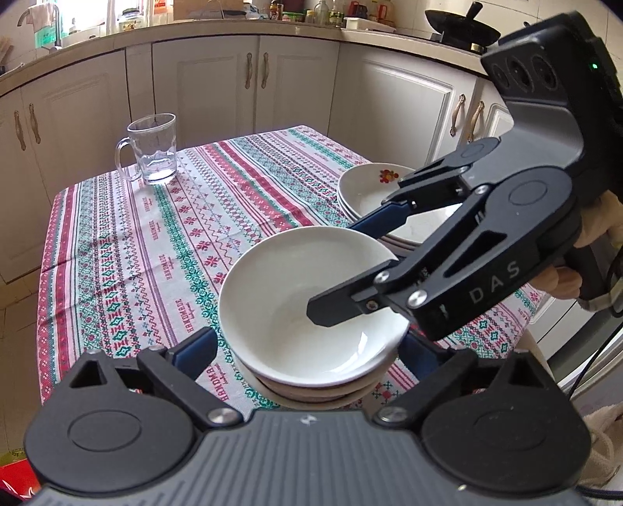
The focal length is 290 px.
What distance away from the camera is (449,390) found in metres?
0.070

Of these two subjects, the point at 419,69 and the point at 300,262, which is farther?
the point at 419,69

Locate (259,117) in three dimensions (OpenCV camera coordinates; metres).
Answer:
(-0.192, -0.564, 1.018)

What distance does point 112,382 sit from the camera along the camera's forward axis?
66mm

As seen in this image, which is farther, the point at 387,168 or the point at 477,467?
the point at 387,168

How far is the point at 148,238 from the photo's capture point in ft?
1.026

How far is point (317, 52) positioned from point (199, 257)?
3.475ft

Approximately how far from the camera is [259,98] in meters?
0.963

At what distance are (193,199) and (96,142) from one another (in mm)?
694

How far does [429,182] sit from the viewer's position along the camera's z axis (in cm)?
16.2

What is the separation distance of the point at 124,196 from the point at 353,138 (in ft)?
3.274

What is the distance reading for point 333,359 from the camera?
167 mm

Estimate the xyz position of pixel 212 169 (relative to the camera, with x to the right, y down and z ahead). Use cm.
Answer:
(-15.6, -14.9, 43.4)

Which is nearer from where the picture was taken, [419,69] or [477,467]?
[477,467]

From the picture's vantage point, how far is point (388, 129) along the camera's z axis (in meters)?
0.969

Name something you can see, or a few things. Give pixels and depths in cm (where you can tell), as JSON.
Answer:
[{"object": "glass mug", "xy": [154, 150]}, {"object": "white bowl", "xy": [296, 308], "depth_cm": 19.0}, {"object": "patterned tablecloth", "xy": [164, 241], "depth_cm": 31.1}]

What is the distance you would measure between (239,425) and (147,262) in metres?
0.283

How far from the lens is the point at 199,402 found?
0.211 ft
